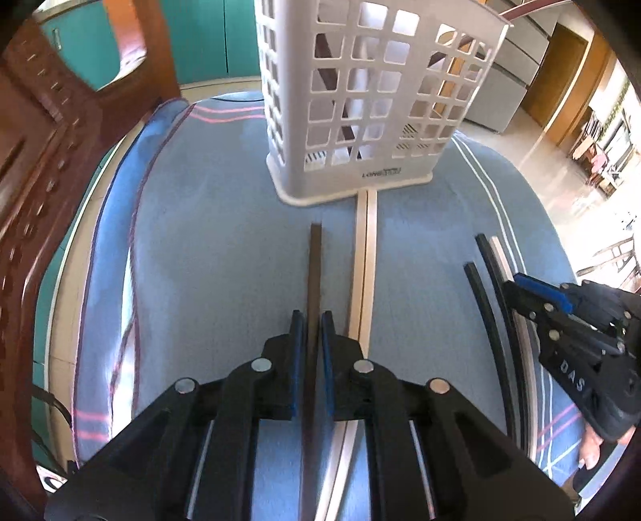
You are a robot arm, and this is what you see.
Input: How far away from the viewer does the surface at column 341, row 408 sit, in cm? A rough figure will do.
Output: I'd say 6 cm.
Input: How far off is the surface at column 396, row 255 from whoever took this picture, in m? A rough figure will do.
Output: Estimated at 0.15 m.
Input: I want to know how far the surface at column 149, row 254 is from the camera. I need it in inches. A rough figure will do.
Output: Depth: 5 in.
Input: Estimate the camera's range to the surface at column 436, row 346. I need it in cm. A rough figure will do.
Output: Depth: 12 cm.
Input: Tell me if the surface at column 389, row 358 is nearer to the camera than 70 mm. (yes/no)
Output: no
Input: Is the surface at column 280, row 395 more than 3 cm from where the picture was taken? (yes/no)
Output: yes
